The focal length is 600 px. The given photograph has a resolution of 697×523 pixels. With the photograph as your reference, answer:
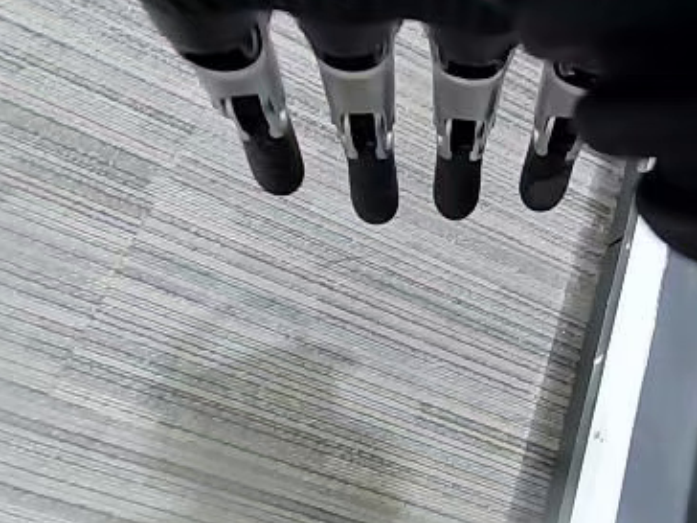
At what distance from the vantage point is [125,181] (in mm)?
570

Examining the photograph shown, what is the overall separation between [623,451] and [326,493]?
0.816 feet

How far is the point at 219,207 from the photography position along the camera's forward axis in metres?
0.574

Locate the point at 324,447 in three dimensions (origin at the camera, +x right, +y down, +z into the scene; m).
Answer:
(-0.020, 0.161, 0.520)

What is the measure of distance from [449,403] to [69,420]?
1.013ft

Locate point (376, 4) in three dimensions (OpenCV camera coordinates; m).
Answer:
(0.004, -0.033, 0.081)

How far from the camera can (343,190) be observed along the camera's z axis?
594 mm

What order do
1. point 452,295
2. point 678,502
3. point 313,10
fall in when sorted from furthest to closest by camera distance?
1. point 452,295
2. point 678,502
3. point 313,10

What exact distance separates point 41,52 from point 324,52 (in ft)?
1.774

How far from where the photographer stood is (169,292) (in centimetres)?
54.6

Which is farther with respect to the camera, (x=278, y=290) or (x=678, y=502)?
(x=278, y=290)

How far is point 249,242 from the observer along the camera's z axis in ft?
1.863

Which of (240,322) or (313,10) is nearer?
(313,10)

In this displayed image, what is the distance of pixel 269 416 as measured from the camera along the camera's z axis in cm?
52.3

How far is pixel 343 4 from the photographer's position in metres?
0.082

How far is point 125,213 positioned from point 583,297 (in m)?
0.438

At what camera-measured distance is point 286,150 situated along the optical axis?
0.170 metres

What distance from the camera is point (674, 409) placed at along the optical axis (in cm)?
42.7

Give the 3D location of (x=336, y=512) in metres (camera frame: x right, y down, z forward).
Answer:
(-0.011, 0.213, 0.504)

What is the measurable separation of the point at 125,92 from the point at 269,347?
26.2cm

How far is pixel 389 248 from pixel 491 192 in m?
0.128

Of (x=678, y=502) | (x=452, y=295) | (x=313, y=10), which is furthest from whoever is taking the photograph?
(x=452, y=295)

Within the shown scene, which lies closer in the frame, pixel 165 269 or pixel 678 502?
pixel 678 502
